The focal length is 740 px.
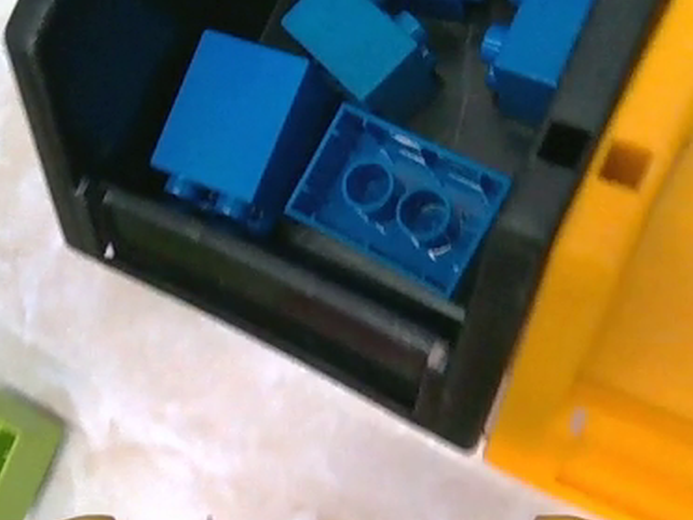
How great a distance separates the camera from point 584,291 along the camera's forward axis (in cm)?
11.6

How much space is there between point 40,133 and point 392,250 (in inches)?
3.46

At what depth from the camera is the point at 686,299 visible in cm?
17.8

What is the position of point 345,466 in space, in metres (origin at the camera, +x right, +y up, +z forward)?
(0.000, -0.056, 0.197)

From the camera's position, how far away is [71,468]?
0.219 meters

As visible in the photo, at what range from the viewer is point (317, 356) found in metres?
0.169

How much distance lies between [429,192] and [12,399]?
0.143 metres

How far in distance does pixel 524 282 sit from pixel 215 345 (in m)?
0.116

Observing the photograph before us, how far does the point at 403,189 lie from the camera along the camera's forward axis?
187 mm

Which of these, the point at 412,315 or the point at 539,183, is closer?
the point at 539,183

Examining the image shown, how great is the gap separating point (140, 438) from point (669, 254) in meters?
0.154

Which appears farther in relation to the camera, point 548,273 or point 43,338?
point 43,338

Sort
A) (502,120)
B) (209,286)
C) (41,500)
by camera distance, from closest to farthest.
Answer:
(209,286)
(502,120)
(41,500)

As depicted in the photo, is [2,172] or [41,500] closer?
[41,500]

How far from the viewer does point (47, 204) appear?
0.778 feet

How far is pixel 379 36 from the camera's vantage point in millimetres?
177

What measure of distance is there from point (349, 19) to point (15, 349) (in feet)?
0.483

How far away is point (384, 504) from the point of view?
0.193 meters

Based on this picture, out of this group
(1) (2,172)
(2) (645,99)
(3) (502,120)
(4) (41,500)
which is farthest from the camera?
(1) (2,172)

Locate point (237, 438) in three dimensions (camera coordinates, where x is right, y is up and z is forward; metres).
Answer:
(-0.031, -0.051, 0.206)

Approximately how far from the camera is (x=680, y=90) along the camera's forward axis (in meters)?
0.113

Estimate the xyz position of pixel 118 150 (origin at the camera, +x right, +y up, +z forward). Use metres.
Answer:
(-0.058, 0.028, 0.186)

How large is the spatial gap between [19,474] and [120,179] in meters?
0.090
